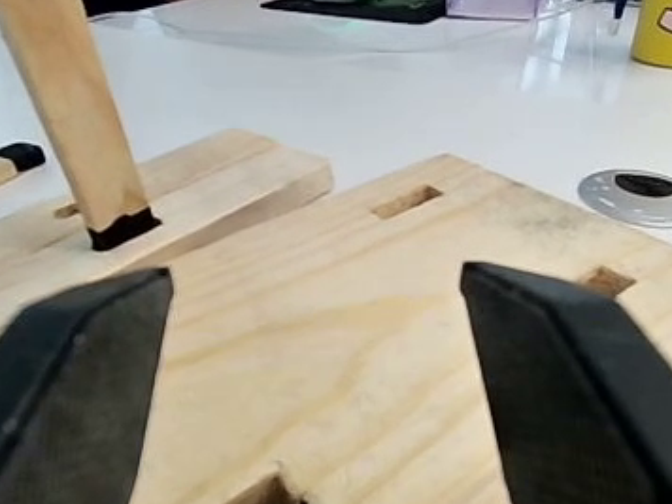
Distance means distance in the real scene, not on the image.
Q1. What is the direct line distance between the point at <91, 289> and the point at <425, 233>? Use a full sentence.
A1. Taking depth into account, the point at <91, 289> and the point at <425, 233> are 16.5 centimeters apart.

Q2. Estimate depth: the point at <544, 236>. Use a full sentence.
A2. From the lens, the point at <544, 236> is about 22.6 centimeters away.

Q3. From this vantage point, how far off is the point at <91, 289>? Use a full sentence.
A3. Relative to the camera, the point at <91, 289> sits at a depth of 8.1 centimeters.

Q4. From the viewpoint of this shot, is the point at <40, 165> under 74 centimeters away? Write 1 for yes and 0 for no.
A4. 1

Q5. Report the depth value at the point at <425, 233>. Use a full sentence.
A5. The point at <425, 233> appears at a camera distance of 23.0 centimeters.

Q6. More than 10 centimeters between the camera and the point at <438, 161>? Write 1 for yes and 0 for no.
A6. 1

